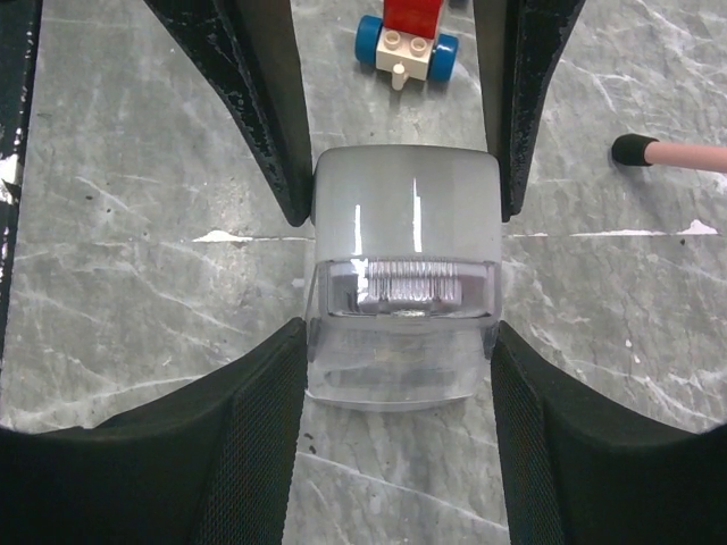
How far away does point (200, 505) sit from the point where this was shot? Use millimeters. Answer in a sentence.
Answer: Its depth is about 77mm.
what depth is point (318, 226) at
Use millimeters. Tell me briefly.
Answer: About 104mm.
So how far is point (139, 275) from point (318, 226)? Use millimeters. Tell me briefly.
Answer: Around 230mm.
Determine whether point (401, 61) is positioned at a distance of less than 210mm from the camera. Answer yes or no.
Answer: No.
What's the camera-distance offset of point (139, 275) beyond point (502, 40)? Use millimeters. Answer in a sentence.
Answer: Point (139, 275) is farther by 217mm.
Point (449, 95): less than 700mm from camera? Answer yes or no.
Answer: Yes.
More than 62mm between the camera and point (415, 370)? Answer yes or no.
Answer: Yes.
